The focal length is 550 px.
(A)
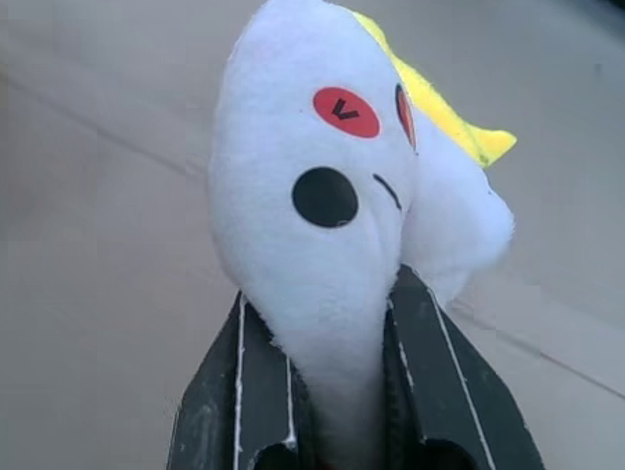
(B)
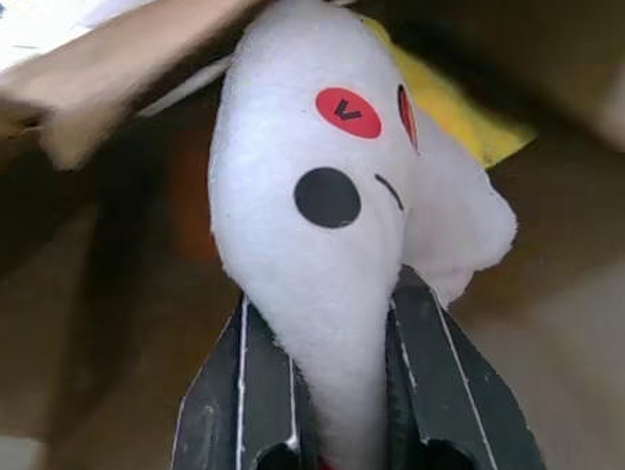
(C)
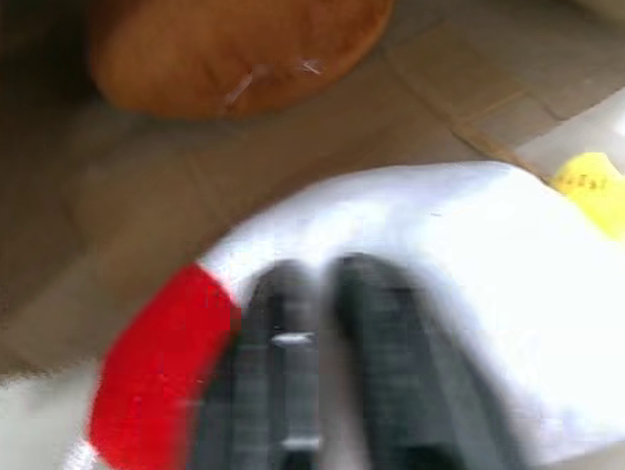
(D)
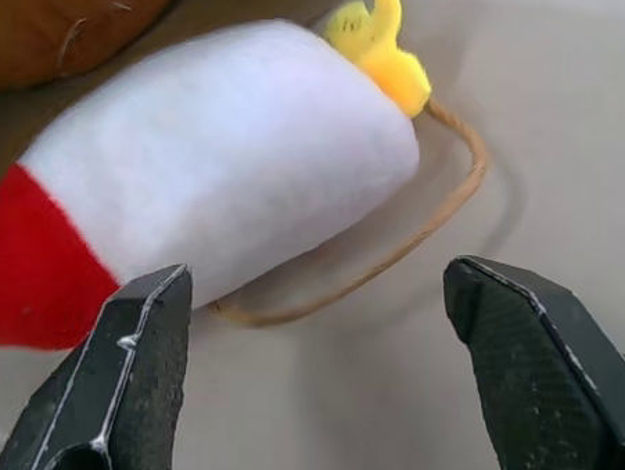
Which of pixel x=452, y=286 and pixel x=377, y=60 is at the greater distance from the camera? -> Pixel x=377, y=60.
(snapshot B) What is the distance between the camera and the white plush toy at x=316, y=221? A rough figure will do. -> 7cm.
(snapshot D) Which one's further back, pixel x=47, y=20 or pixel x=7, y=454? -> Pixel x=47, y=20.
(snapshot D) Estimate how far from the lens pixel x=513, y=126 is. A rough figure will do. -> 15cm.
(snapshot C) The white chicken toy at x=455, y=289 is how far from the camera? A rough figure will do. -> 9cm.
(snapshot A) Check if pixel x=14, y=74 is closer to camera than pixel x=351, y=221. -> No.
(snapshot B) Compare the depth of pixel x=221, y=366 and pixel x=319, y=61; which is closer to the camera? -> Pixel x=221, y=366.
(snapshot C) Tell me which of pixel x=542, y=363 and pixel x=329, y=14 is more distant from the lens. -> Pixel x=329, y=14.
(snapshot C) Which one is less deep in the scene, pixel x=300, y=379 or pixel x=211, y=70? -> Pixel x=300, y=379.
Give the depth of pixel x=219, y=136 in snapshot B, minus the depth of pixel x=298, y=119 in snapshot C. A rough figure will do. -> -8cm.
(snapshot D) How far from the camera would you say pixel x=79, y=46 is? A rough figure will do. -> 18cm.
